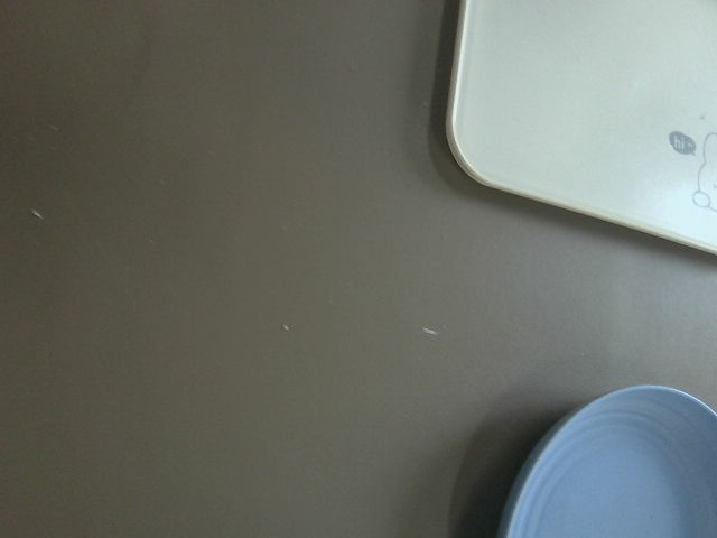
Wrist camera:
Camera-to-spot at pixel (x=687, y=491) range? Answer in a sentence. The spot at pixel (x=687, y=491) sits about 0.34 m away.
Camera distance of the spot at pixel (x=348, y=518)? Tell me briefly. Around 0.26 m.
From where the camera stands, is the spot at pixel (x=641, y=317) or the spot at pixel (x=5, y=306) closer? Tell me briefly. The spot at pixel (x=5, y=306), I think.
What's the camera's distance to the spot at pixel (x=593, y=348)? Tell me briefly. 0.33 m.
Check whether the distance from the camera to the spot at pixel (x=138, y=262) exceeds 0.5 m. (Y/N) N
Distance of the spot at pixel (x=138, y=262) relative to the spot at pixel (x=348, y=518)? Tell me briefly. Around 0.16 m, point to point.
